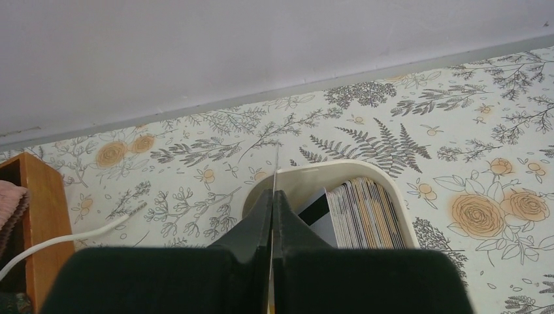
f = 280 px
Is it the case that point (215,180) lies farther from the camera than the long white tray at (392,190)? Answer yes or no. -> yes
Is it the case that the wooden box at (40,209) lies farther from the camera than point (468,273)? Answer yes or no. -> yes
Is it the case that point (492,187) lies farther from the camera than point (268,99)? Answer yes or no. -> no
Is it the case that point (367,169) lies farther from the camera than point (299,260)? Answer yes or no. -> yes
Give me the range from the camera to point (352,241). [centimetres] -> 16.7
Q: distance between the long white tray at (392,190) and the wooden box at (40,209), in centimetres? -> 30.8
